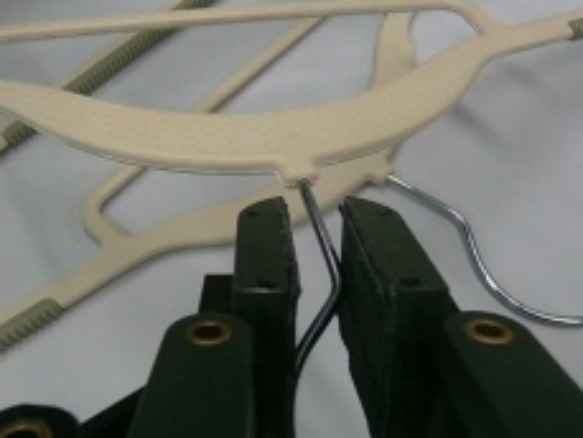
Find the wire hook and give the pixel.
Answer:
[327, 263]

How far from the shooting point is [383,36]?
0.705ft

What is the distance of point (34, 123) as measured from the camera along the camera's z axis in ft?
0.391

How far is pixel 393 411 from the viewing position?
0.080 metres

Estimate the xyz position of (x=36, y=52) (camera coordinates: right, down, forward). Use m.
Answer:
(-0.110, -0.072, 0.232)

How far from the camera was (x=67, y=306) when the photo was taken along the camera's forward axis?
6.43 inches

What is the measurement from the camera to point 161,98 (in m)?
0.210

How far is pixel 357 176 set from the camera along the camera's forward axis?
17.8 cm

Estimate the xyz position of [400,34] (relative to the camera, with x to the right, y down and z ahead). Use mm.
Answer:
(42, -72, 215)

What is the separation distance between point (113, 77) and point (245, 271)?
164mm

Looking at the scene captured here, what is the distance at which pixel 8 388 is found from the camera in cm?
15.1

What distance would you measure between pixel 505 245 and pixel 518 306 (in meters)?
0.020

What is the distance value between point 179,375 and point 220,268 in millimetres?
104

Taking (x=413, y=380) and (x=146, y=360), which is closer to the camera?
(x=413, y=380)

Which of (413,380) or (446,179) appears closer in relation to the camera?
(413,380)

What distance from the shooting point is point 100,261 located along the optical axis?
0.170 meters

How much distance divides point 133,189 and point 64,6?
12.0 cm

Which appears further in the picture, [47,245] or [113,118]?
[47,245]
